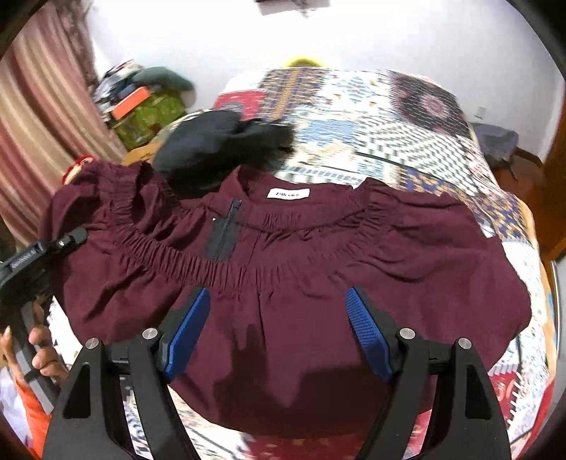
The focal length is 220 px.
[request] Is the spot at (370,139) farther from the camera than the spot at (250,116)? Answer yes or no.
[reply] no
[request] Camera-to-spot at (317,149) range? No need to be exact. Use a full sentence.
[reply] From the lens, the spot at (317,149) is about 35 centimeters away.
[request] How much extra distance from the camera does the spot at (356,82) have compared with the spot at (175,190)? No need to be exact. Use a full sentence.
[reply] The additional distance from the camera to the spot at (356,82), beyond the spot at (175,190), is 11 centimeters.
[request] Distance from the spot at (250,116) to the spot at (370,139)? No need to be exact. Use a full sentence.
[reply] The vector from the spot at (370,139) to the spot at (250,116) has a length of 31 centimeters.
